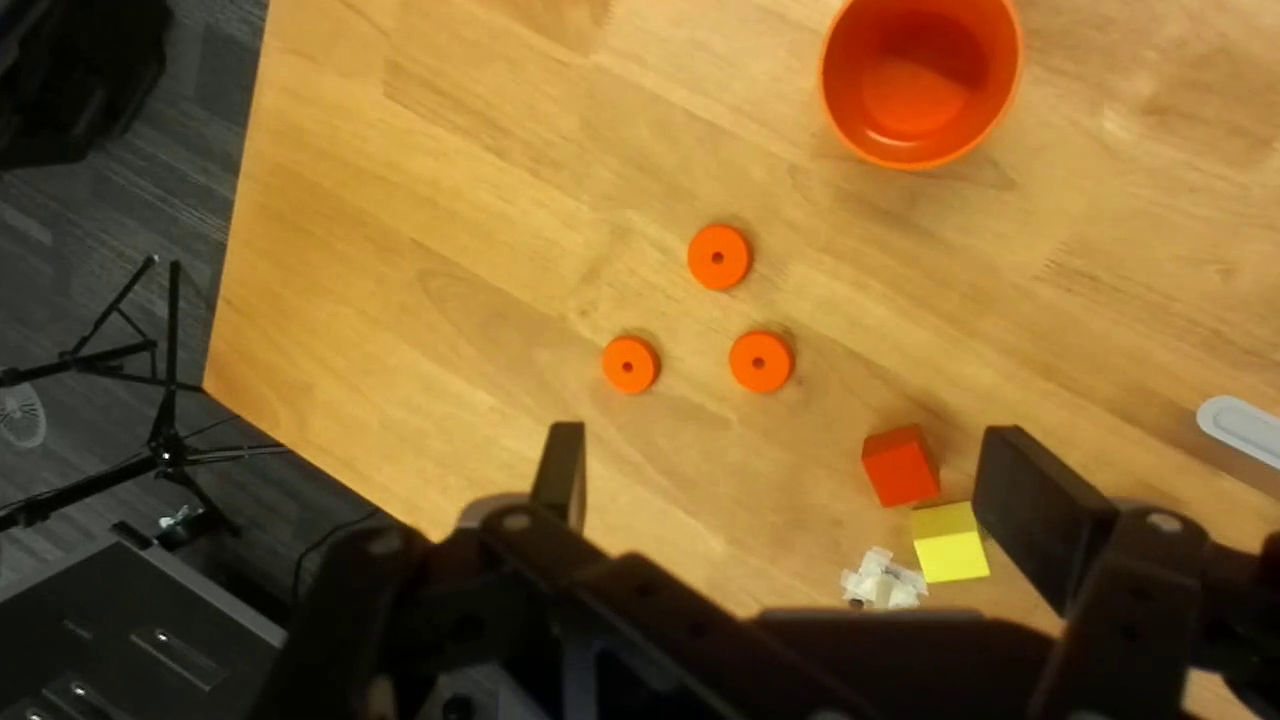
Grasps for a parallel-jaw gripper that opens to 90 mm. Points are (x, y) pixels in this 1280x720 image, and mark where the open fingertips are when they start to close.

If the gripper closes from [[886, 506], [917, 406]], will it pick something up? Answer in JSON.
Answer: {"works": true}

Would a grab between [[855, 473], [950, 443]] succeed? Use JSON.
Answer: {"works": true}

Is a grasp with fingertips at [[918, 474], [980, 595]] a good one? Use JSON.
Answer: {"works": false, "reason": "blocked"}

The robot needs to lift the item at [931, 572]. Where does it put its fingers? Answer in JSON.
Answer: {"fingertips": [[900, 544], [1001, 524]]}

